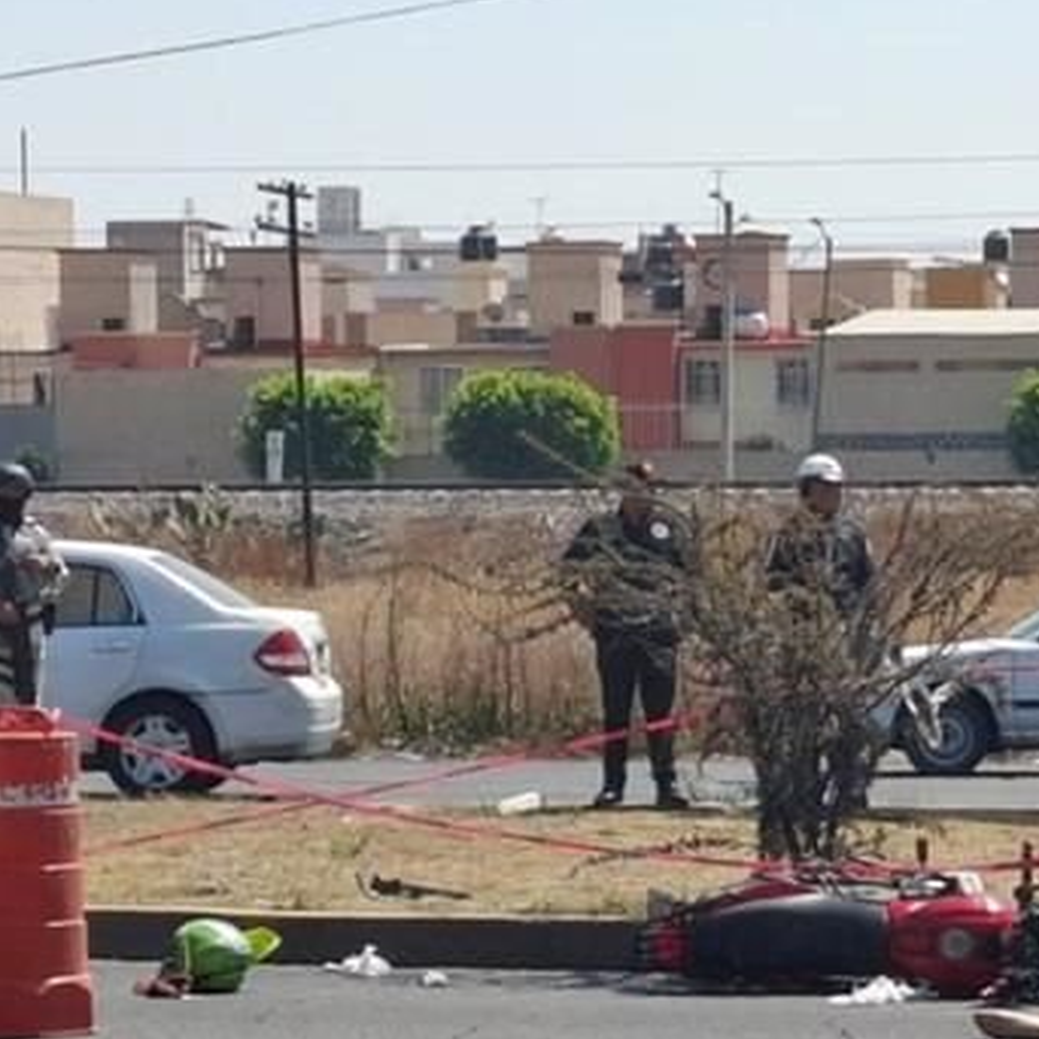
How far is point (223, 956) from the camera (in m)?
13.680
